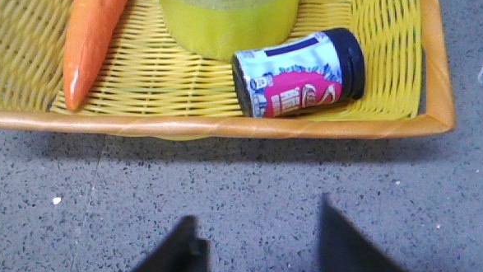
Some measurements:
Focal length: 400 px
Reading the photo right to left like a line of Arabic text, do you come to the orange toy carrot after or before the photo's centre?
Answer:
After
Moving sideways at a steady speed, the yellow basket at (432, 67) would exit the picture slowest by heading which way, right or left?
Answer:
Left
